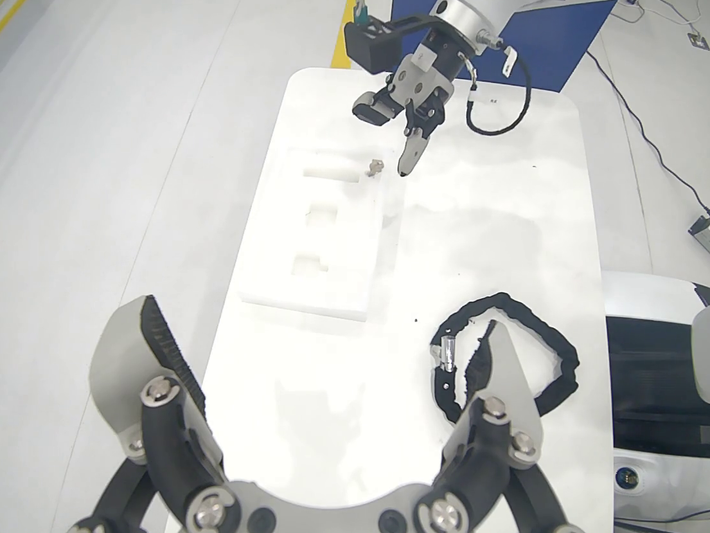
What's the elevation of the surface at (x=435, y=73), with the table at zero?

215 millimeters

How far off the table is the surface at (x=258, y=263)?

32 millimeters

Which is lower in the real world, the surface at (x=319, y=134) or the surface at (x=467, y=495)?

The surface at (x=319, y=134)

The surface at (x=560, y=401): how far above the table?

22 millimeters

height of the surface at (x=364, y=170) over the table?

33 millimeters

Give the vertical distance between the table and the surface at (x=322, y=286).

37 millimeters

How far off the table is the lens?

462 millimeters

